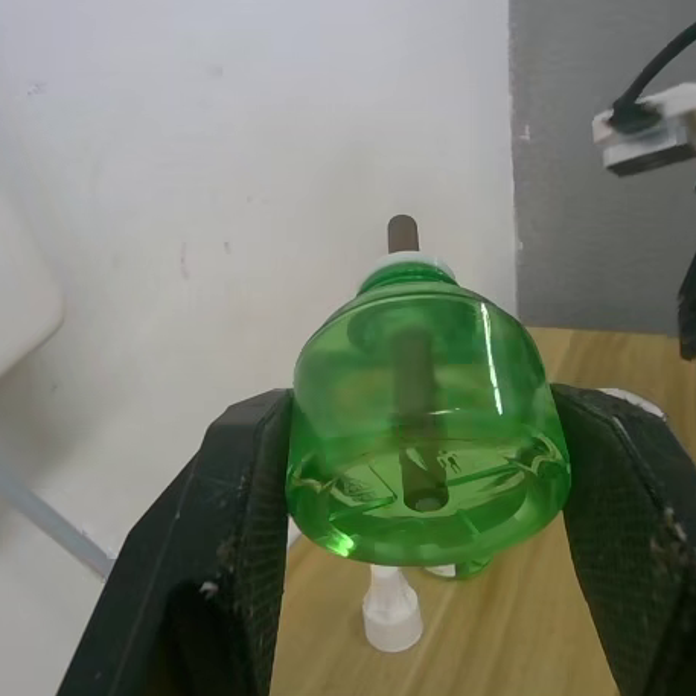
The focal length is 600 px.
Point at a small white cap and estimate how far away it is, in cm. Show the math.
Position in the image: (390, 608)
Opposite edges: (363, 608), (418, 608)
Apparent span = 418 - 363 = 55 px
Real span ≈ 2.6 cm
Depth = focal length × real span / apparent span = 600 × 2.6 / 55 = 28.4 cm
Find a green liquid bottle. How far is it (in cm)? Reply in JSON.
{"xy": [430, 454], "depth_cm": 8.1}
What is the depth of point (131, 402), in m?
0.26
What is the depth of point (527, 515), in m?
0.09
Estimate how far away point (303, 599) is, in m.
0.32
